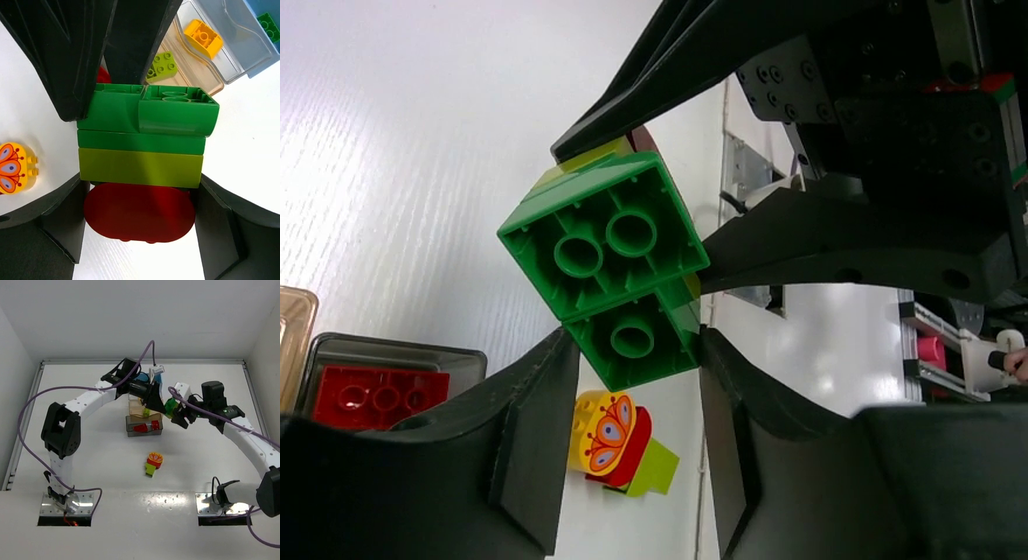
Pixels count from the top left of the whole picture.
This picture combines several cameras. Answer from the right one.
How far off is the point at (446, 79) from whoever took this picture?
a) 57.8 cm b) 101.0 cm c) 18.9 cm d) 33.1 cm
d)

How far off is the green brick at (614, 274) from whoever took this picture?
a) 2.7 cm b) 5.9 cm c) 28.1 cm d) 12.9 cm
d)

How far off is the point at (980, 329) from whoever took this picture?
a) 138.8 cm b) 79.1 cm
a)

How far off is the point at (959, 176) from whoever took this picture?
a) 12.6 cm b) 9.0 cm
a)

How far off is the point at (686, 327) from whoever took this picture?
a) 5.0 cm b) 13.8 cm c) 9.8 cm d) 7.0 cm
b)

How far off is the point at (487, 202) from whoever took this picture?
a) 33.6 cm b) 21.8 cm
a)

